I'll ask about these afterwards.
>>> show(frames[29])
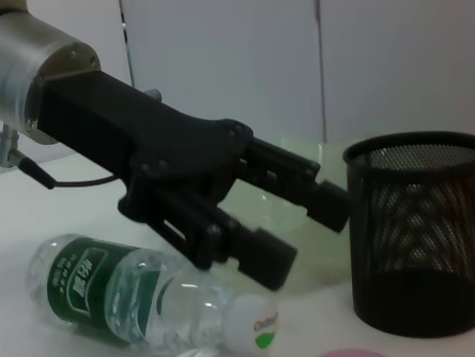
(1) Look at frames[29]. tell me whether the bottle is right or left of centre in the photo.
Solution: left
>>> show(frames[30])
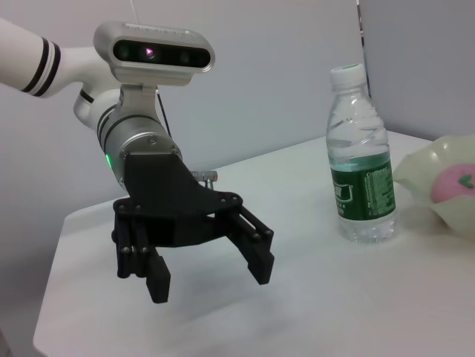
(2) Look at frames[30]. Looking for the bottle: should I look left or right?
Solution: right
